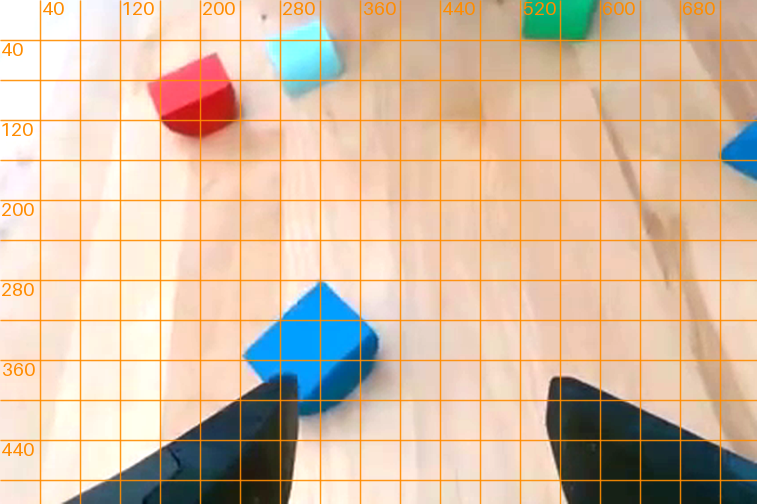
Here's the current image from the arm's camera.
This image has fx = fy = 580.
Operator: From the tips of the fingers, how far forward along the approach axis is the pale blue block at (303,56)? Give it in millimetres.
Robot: 210 millimeters.
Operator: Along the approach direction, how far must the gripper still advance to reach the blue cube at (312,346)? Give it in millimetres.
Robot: 80 millimeters.
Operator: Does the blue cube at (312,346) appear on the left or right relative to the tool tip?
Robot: Left.
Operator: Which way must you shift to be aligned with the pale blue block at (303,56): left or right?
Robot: Left.
